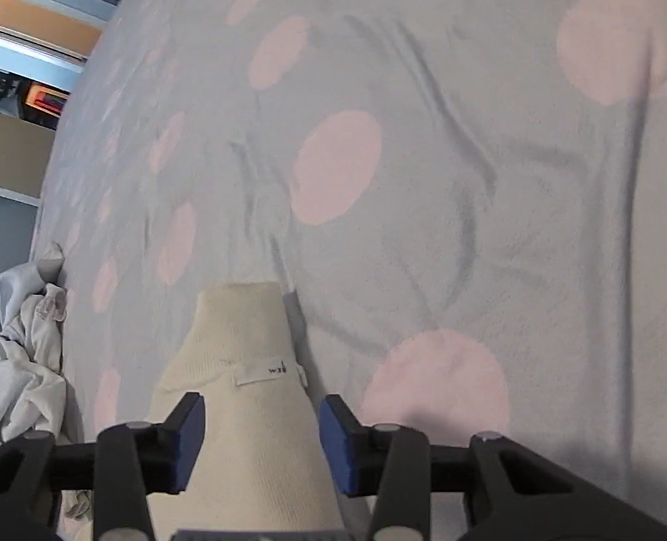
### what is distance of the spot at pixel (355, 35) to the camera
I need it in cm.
28.6 cm

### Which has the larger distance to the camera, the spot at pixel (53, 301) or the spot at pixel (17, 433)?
the spot at pixel (53, 301)

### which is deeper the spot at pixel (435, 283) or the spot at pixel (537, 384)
the spot at pixel (435, 283)

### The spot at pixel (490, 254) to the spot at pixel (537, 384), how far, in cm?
5.6 cm

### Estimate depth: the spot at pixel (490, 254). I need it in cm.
18.4 cm

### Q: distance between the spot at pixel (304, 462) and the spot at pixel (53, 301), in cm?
57.2 cm

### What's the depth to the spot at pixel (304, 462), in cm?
19.1 cm

